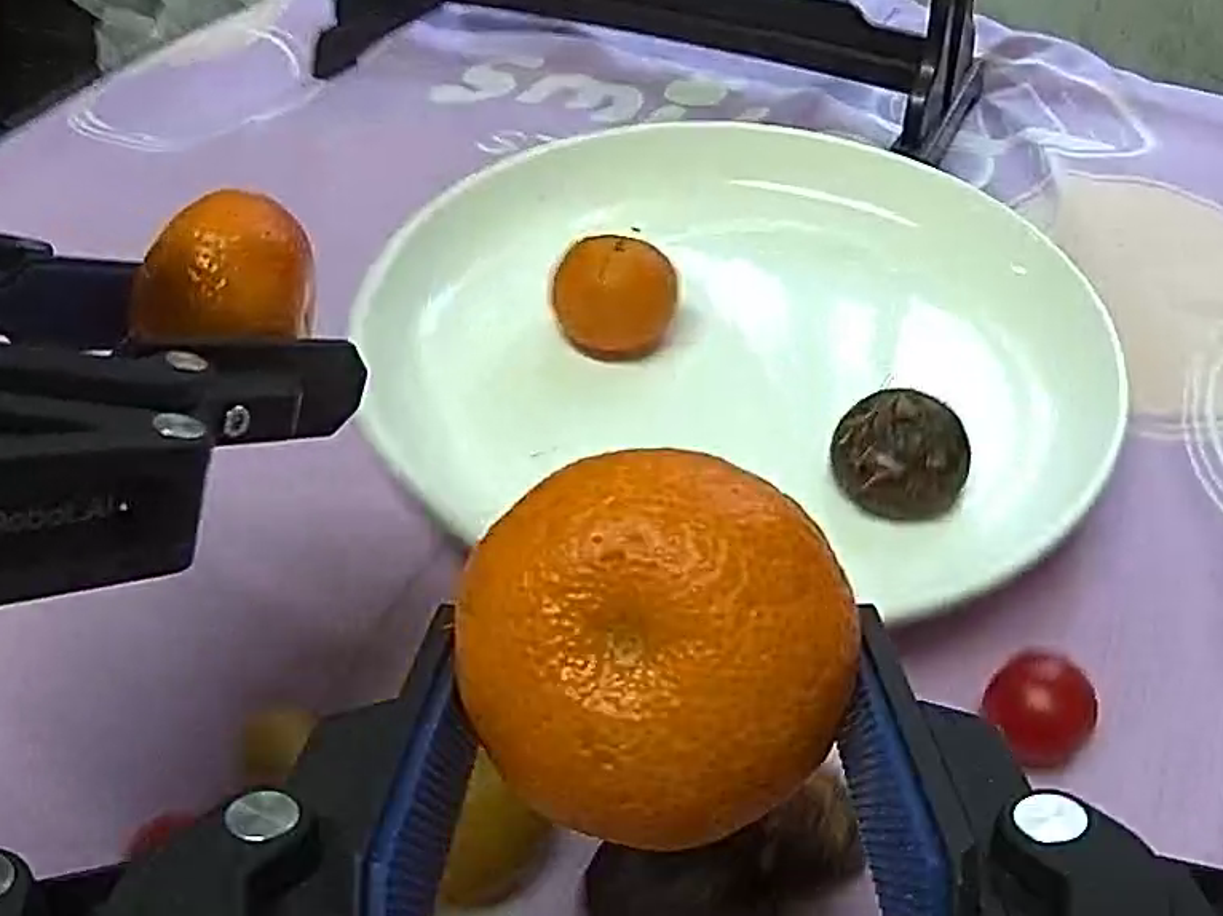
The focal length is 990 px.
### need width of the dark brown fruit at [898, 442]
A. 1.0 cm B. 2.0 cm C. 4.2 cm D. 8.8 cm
C

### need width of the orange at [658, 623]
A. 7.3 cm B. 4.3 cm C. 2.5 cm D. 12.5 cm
B

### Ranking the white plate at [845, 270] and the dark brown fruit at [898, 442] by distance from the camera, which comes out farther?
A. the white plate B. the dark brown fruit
A

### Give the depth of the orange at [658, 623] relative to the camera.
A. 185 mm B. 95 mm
B

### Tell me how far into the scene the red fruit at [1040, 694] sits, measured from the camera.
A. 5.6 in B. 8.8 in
B

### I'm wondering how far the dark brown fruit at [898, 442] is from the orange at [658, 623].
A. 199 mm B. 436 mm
A

